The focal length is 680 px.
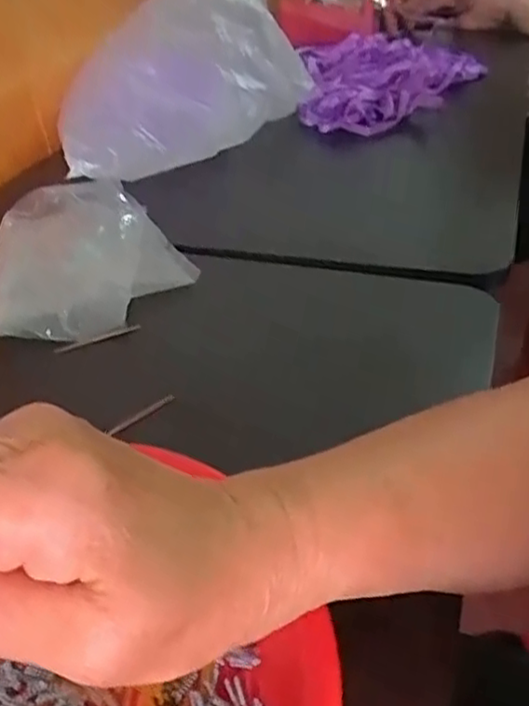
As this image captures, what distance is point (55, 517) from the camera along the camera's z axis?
6.09 inches

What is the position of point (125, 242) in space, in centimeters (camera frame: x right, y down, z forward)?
(-11.2, -8.9, 53.9)

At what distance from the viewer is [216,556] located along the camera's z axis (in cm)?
18.3

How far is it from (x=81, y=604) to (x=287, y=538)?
0.225ft

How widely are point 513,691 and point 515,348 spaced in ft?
3.791

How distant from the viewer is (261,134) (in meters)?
0.705

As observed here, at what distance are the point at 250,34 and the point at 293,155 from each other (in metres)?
0.133

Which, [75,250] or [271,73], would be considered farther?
[271,73]

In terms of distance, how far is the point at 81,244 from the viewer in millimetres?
532

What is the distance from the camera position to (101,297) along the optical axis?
47.7 centimetres

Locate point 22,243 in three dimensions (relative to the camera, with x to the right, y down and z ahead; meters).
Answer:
(-0.190, -0.086, 0.525)

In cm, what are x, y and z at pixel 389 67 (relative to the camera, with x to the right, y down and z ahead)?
(15.7, -35.8, 85.0)

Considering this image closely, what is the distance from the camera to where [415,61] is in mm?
805

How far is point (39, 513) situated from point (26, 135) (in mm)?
665

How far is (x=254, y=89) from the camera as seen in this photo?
0.676m

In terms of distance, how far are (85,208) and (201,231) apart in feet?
0.502

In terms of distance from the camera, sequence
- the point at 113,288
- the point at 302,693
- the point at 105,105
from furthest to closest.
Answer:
the point at 105,105 → the point at 113,288 → the point at 302,693

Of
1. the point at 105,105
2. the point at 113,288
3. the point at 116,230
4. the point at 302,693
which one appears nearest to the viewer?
the point at 302,693

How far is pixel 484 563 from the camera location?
252mm

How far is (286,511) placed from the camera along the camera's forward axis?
0.208m

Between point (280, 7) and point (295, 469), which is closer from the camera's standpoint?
point (295, 469)

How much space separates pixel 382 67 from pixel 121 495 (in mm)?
809

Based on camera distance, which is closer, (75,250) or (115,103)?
(75,250)
